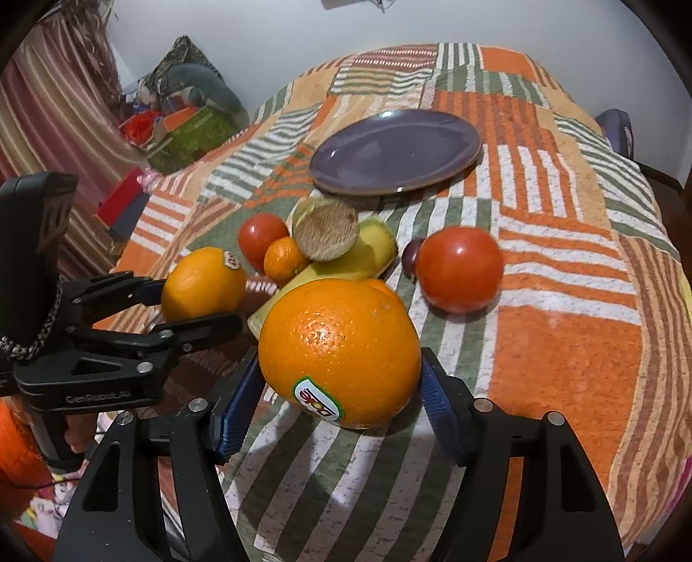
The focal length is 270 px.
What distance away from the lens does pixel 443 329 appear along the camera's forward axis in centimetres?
14.1

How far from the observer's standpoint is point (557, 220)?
0.155 metres

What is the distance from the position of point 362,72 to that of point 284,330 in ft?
1.803

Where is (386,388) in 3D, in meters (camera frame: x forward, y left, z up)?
(0.087, -0.017, -0.035)

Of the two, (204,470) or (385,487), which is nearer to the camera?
(204,470)

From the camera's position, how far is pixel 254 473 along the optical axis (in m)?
0.104

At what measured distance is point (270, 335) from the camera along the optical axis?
0.318 ft

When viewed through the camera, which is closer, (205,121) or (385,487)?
(385,487)

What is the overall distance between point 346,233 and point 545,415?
0.405 ft

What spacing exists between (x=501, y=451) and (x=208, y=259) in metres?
0.163

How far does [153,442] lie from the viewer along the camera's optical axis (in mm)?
56

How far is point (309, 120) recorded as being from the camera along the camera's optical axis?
41.6cm

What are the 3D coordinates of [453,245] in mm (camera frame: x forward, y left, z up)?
(124, -58, 21)

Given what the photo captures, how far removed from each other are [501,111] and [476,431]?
410 millimetres

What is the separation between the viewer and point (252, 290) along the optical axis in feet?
0.672

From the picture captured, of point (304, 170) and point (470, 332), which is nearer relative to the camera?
point (470, 332)

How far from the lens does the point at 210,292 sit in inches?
5.44

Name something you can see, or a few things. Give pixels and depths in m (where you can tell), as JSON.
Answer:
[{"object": "small dark plum", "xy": [410, 255]}, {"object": "bare purple plate", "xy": [396, 149], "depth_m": 0.270}]
